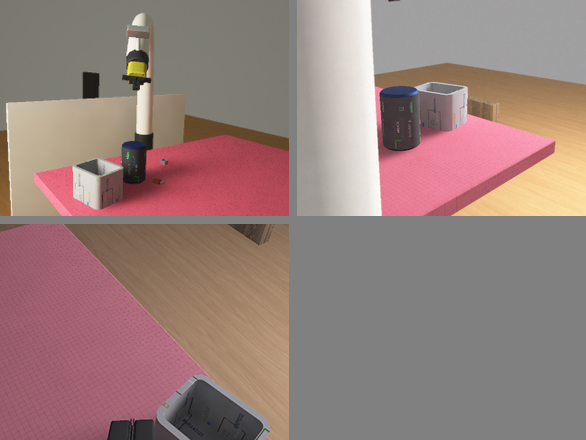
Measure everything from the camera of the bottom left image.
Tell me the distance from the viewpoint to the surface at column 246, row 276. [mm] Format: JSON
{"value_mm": 2152}
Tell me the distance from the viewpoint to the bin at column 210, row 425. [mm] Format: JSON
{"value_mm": 471}
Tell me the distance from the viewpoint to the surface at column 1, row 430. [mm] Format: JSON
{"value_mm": 456}
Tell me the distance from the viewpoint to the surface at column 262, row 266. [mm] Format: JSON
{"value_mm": 2237}
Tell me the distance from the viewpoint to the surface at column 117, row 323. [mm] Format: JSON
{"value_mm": 603}
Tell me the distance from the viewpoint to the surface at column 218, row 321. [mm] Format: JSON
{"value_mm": 1868}
